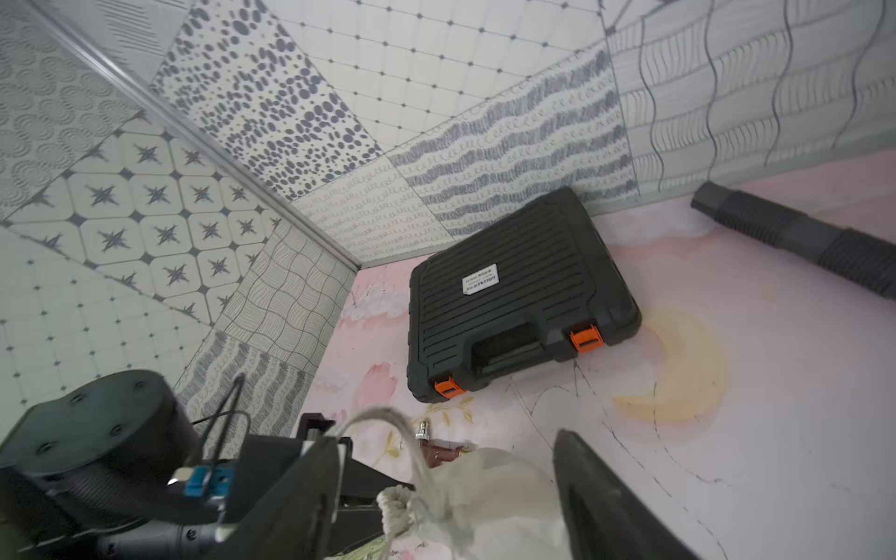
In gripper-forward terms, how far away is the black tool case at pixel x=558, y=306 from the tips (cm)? Roughly 32.1 centimeters ahead of the tips.
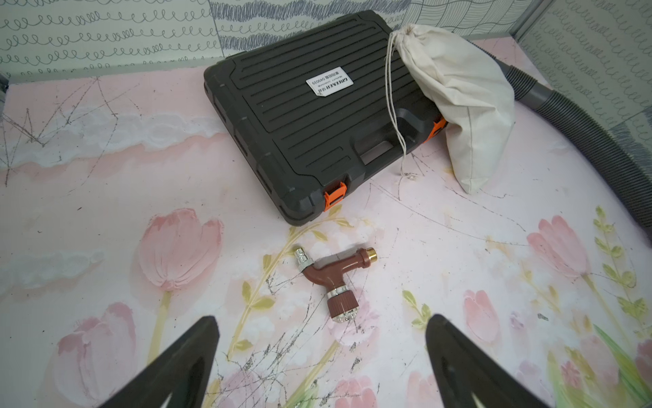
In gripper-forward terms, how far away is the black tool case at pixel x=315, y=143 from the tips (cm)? Roughly 25.8 centimeters ahead of the tips.
